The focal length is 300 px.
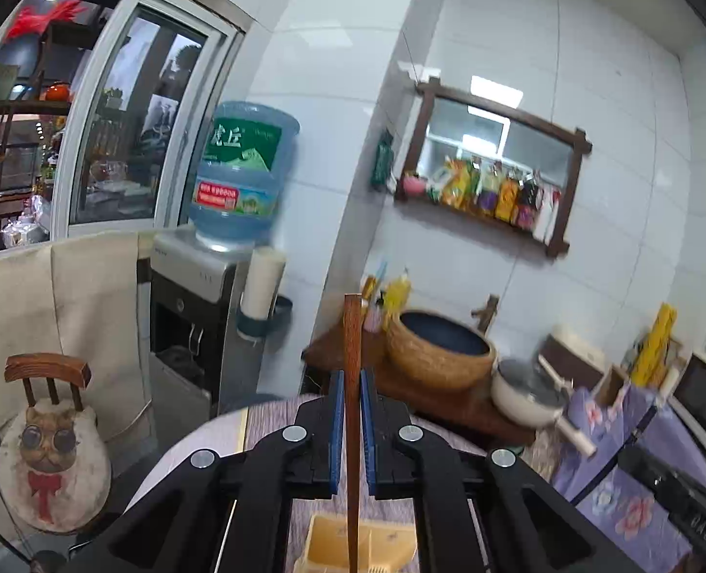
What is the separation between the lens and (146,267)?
758mm

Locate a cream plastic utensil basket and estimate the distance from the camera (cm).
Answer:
[381, 552], 25.5 cm

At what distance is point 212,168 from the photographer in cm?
66.0

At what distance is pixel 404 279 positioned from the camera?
3.803ft

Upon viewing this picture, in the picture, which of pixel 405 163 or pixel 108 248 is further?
pixel 405 163

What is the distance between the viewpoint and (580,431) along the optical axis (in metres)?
0.581

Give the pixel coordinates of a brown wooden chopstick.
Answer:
[352,460]

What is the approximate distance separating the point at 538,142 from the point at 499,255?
0.520m

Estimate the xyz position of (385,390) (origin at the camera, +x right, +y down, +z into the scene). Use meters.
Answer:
(0.093, 0.293, 0.801)

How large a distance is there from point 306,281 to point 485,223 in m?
0.665

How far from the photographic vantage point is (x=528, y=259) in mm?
1038

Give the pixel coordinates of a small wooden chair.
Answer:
(51, 378)

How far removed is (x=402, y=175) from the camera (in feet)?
3.553

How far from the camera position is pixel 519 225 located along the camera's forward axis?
92.5 centimetres

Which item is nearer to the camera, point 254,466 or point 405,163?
point 254,466

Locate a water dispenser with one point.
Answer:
(206,276)

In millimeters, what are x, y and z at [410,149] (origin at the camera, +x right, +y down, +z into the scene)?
(229, -549, 1086)

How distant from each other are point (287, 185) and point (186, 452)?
768mm

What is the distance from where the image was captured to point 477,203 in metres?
1.003

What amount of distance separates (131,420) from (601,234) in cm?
198.7

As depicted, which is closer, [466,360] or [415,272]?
[466,360]
